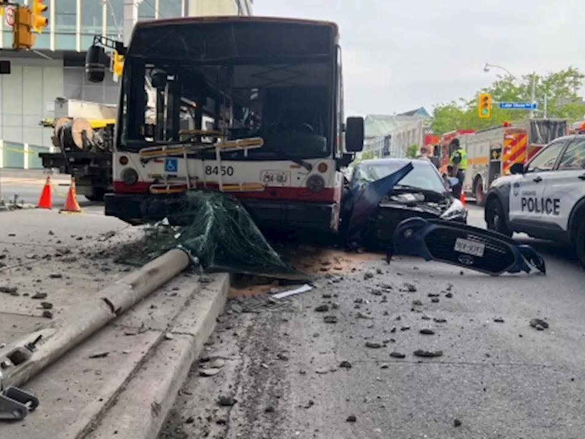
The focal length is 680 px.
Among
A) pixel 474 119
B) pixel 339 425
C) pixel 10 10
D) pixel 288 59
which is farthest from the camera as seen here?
pixel 474 119

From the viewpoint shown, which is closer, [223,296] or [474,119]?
[223,296]

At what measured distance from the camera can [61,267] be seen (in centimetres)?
694

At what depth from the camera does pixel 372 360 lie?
490cm

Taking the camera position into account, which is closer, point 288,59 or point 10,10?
point 288,59

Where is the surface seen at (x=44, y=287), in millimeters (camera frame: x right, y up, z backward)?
(-2164, -592, -5899)

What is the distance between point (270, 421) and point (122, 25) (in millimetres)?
39560

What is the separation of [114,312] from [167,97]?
3.89m

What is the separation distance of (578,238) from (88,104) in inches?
629

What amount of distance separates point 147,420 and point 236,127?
5140 millimetres

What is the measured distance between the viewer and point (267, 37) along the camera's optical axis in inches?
306

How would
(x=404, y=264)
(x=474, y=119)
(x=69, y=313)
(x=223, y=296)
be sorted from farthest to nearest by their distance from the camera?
(x=474, y=119)
(x=404, y=264)
(x=223, y=296)
(x=69, y=313)

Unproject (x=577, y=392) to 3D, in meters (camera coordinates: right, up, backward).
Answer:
(1.79, -1.09, -4.35)

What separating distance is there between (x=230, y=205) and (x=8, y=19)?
27.1 feet

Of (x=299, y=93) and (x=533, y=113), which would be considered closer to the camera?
(x=299, y=93)

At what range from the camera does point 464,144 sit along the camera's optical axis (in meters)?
28.9

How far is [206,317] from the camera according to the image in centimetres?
529

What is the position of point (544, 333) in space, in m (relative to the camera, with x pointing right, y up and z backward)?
(2.12, -0.96, -5.81)

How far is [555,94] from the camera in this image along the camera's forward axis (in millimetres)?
53011

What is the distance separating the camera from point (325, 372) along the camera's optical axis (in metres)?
4.61

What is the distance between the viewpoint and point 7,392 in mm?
3150

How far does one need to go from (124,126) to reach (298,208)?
90.7 inches

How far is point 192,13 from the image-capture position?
4139cm
